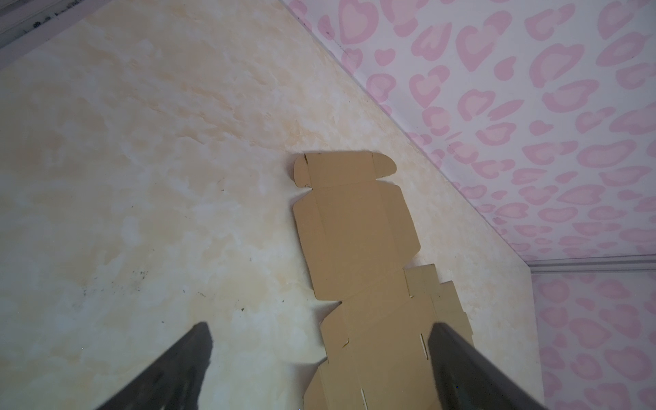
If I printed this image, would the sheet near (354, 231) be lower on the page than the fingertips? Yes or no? No.
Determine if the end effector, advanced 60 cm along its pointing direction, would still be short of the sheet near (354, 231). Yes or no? No.
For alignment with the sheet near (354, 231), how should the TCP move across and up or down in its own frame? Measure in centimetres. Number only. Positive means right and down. (5.9, 10.8)
